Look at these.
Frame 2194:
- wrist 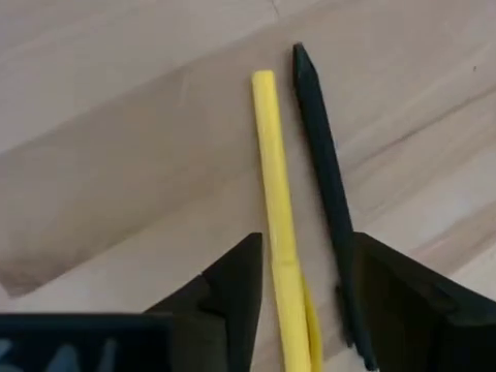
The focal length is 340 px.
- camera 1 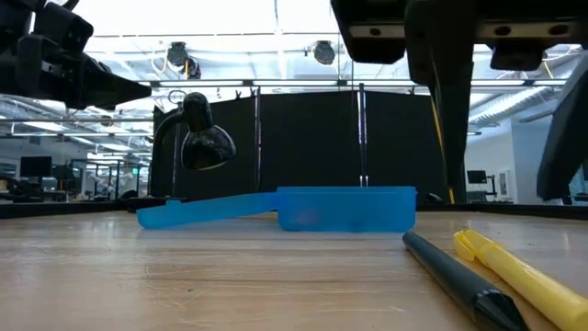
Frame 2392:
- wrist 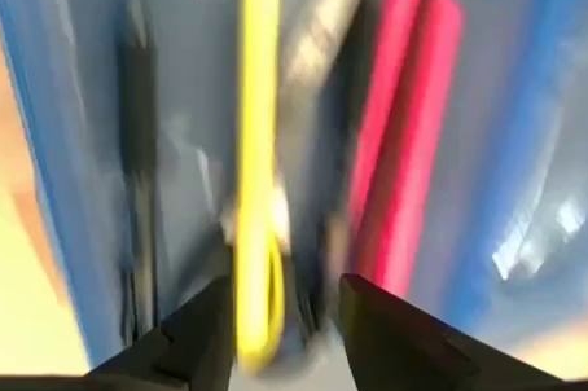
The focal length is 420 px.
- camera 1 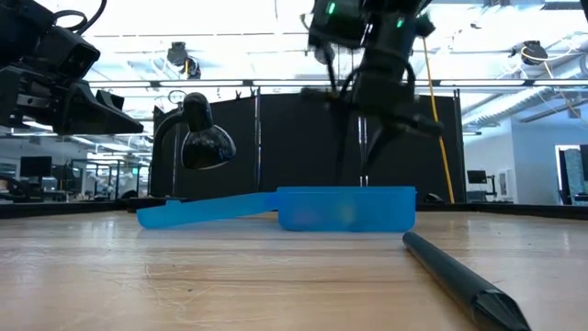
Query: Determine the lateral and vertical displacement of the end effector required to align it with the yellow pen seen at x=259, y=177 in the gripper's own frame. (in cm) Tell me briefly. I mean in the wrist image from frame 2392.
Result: The offset is 0.6 cm left and 2.2 cm up.
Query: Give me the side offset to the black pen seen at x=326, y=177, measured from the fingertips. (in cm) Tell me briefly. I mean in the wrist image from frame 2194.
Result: That's 1.1 cm right.
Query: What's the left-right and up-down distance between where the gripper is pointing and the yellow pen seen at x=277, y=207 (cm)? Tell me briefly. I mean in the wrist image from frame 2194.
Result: It needs 0.9 cm left and 0.1 cm up.
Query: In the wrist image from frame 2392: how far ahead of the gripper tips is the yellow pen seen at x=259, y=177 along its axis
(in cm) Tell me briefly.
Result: Approximately 2.7 cm.
